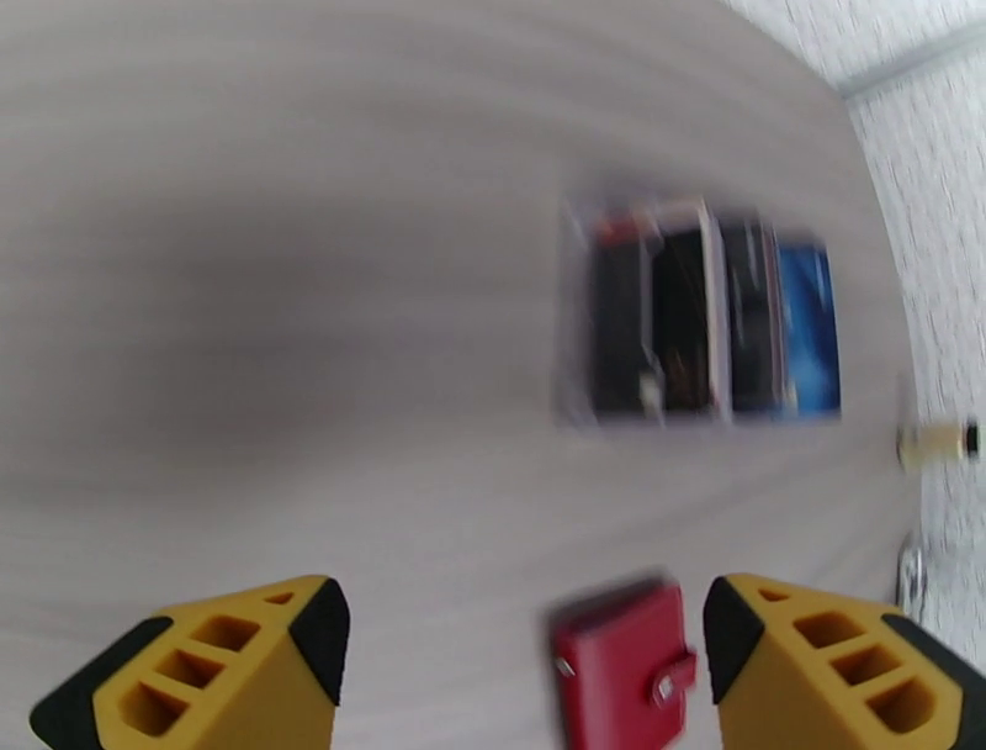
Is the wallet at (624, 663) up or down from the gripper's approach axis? You'd move down.
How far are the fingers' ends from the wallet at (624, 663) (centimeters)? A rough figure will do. Looks like 15 cm.
